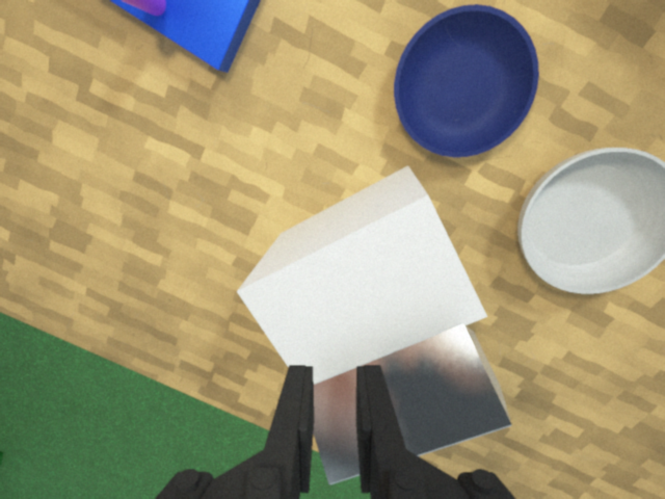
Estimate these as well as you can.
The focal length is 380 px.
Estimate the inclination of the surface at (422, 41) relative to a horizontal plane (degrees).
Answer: 50 deg
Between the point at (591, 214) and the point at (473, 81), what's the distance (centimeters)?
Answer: 11.8 cm
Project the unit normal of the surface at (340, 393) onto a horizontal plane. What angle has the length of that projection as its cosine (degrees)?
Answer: 54 deg
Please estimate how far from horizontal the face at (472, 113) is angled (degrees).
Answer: 0 deg
